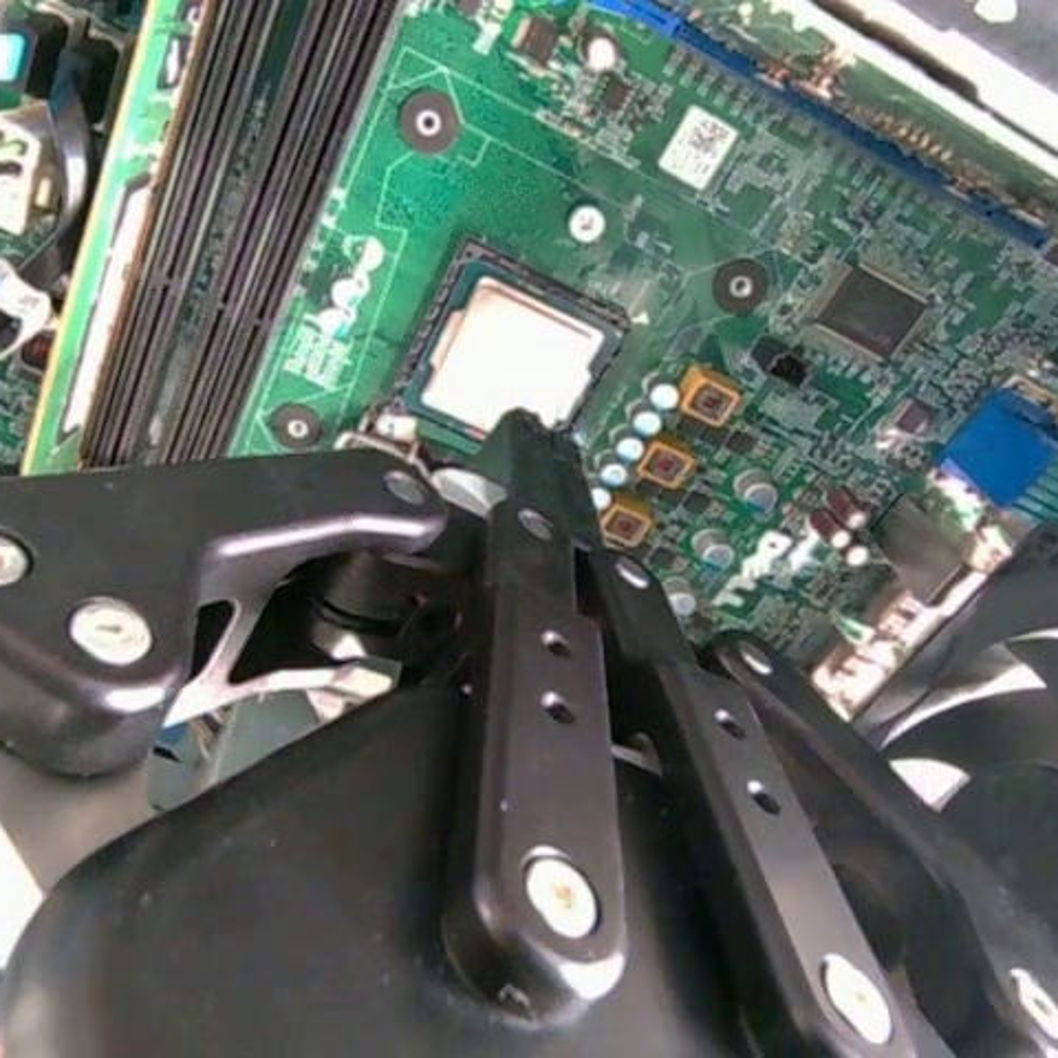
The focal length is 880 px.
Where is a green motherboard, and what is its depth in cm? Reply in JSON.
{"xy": [785, 309], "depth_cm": 19.5}
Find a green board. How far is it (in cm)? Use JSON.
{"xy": [796, 199], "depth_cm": 18.3}
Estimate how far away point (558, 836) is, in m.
0.068
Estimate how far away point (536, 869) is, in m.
0.065
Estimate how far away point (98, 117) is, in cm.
15.7
